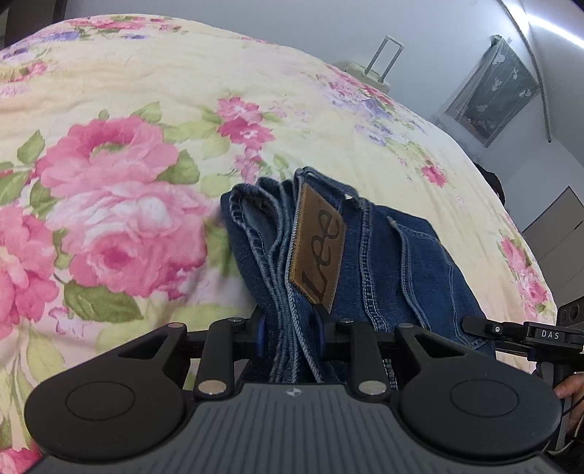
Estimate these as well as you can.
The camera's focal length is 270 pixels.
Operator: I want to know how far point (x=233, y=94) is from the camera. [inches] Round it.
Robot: 14
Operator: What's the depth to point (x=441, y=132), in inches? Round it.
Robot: 37
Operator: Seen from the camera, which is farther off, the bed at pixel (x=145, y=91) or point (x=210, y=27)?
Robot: point (x=210, y=27)
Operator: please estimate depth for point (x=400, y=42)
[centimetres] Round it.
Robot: 139
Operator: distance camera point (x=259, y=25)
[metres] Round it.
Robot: 1.38
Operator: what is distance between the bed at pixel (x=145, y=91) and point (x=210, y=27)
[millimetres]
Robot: 614
